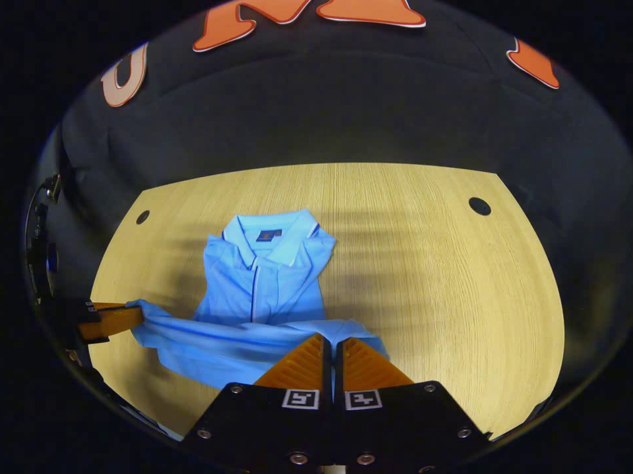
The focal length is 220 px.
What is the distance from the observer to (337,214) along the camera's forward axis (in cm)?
37.2

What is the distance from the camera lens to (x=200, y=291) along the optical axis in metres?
0.296

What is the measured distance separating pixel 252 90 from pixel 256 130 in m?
0.102

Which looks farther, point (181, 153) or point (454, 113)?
point (181, 153)

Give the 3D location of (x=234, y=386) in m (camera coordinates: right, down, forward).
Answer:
(-0.037, 0.072, 0.064)

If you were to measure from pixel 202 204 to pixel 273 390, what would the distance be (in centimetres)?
48.1

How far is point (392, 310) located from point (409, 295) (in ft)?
0.113

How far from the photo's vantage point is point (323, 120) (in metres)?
0.329

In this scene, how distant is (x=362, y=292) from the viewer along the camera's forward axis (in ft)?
0.890

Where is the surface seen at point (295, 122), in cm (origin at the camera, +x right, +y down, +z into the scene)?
(-4.2, -23.8, 33.5)

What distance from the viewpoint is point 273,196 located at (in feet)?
1.398

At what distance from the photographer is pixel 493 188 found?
377 millimetres

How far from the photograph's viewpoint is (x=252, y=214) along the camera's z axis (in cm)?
39.9

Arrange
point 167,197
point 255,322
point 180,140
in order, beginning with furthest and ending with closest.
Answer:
point 167,197
point 180,140
point 255,322

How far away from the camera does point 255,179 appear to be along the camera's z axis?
477 millimetres

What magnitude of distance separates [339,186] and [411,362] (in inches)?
14.87

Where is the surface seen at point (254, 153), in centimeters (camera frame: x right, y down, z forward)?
(-13.8, -20.9, 41.9)

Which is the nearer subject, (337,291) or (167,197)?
(337,291)

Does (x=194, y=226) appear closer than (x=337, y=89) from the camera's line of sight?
No

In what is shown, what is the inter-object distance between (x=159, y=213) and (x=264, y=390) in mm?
575

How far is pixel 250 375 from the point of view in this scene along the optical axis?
0.161m

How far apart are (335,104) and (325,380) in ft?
1.296

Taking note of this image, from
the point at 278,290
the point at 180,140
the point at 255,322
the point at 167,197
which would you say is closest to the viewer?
the point at 255,322
